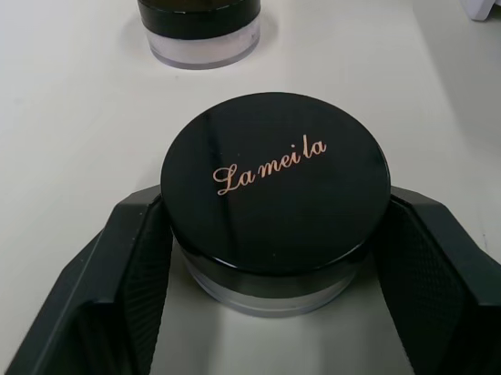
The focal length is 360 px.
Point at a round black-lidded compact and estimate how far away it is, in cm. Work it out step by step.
Pixel: (275, 179)
Edges: (166, 157), (369, 243)
Apparent size = √((369 − 166)² + (243 − 157)²) = 220 px
Actual size ≈ 4.9 cm
Distance from the camera = focal length × actual size ÷ apparent size = 360 × 4.9 ÷ 220 = 8.0 cm
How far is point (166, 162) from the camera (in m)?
0.086
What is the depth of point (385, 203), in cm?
7.5
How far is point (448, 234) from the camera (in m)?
0.066
